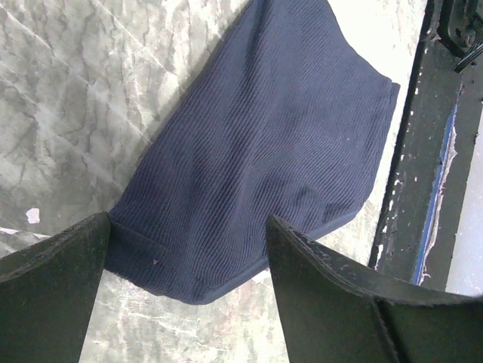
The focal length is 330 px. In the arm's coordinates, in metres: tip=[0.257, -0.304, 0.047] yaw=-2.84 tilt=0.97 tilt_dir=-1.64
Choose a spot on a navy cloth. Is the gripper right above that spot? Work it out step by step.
Navy cloth: at (266, 147)
Spot straight below the gripper: (165, 215)
Error right in the image: about 0.061 m
Error up in the image: about 0.039 m
Image right, in the arm's axes = (cos(yaw), sin(yaw)) = (cos(-2.84), sin(-2.84)) = (-0.955, -0.297)
Image up, in the arm's axes = (-sin(yaw), cos(yaw)) = (0.297, -0.955)
Move = error right * image right + error up * image up = 0.061 * (-0.955, -0.297) + 0.039 * (0.297, -0.955) = (-0.047, -0.055) m
New position = tip + move = (0.257, -0.304) + (-0.047, -0.055) = (0.210, -0.359) m
Distance to move = sqrt((-0.047)^2 + (-0.055)^2) = 0.072 m
Lined up (within 0.02 m)? 0.072 >= 0.02, so no
